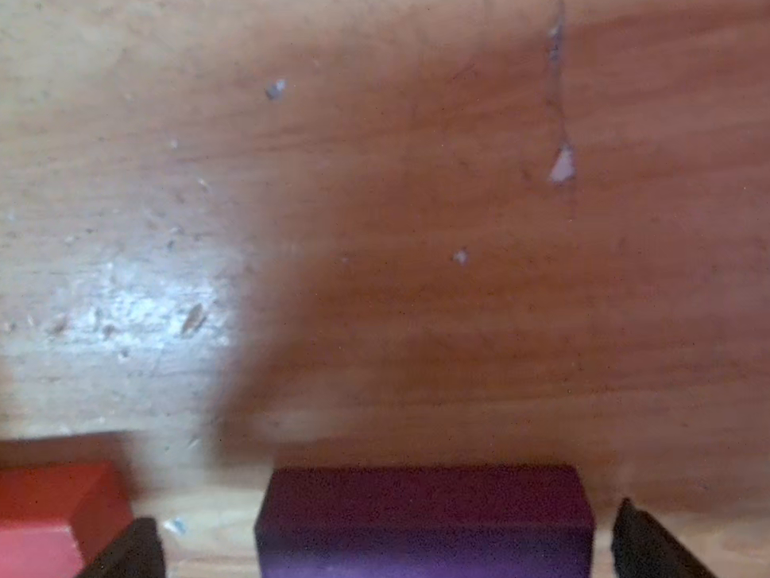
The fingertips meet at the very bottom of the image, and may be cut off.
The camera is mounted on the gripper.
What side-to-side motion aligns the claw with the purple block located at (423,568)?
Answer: 0.5 cm right.
